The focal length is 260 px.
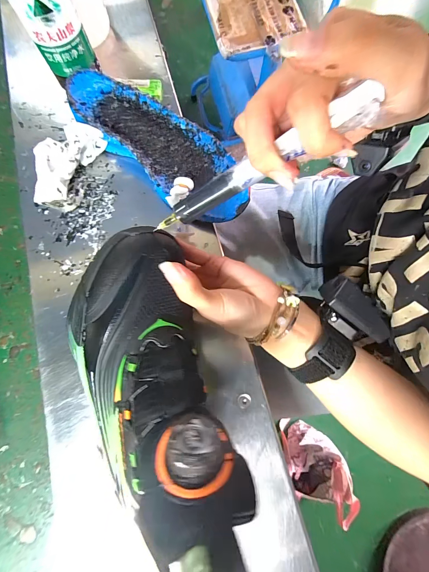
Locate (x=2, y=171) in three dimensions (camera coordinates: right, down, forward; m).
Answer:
(-0.320, -0.174, 0.373)

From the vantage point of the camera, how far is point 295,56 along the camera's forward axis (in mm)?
114

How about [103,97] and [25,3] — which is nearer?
[25,3]

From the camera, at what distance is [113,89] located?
325 millimetres

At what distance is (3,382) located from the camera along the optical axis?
0.319 meters

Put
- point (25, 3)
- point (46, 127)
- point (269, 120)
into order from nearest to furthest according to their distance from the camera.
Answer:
point (269, 120), point (25, 3), point (46, 127)

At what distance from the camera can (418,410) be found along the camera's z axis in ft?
0.787

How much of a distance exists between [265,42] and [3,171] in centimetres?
80.5

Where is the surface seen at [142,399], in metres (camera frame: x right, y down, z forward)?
(-0.047, 0.073, 0.176)

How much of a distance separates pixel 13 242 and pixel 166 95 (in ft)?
0.995

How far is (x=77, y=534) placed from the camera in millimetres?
292

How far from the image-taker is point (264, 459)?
0.293m

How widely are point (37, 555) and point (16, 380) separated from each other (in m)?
0.179

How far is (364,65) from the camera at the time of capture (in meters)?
0.111

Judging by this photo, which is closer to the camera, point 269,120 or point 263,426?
point 269,120

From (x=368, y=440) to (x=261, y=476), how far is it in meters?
0.113

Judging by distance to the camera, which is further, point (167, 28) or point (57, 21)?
point (167, 28)

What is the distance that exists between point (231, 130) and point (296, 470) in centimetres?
123.0

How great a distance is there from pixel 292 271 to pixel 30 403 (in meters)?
0.407

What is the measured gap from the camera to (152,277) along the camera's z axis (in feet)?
0.647

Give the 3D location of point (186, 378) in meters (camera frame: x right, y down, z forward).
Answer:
(-0.020, 0.062, 0.185)

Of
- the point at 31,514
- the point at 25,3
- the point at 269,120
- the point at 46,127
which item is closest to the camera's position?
the point at 269,120

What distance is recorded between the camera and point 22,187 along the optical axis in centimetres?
33.4
